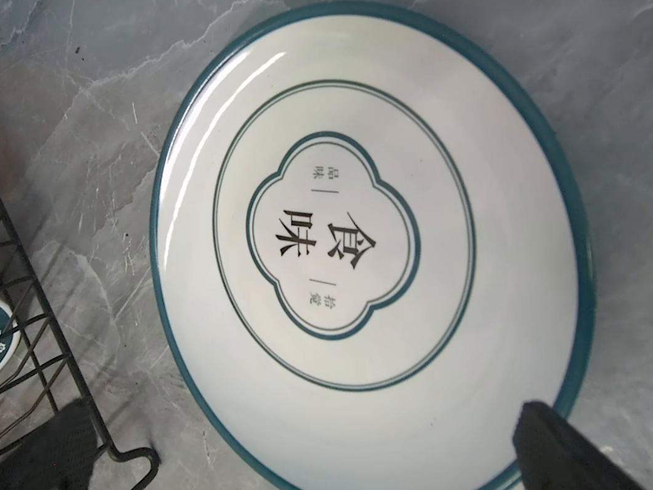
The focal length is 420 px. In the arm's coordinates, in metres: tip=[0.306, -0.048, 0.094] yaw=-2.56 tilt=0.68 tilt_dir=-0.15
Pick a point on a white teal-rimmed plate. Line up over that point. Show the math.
White teal-rimmed plate: pixel (372, 265)
Spot straight below the gripper: (407, 320)
Error right in the picture ≈ -0.014 m
Error up in the picture ≈ 0.019 m
Picture right, in the arm's axes = (cos(yaw), sin(yaw)) = (cos(-2.56), sin(-2.56)) = (-0.836, -0.549)
Picture up, in the arm's axes = (-sin(yaw), cos(yaw)) = (0.549, -0.836)
Move = error right × picture right + error up × picture up = -0.014 × (-0.836, -0.549) + 0.019 × (0.549, -0.836) = (0.022, -0.008) m
Target = tip + move = (0.306, -0.048) + (0.022, -0.008) = (0.328, -0.056) m
Distance to move = √(0.022² + (-0.008)²) = 0.023 m
Lined up before moving (within 0.02 m)? 0.023 ≥ 0.02, so no
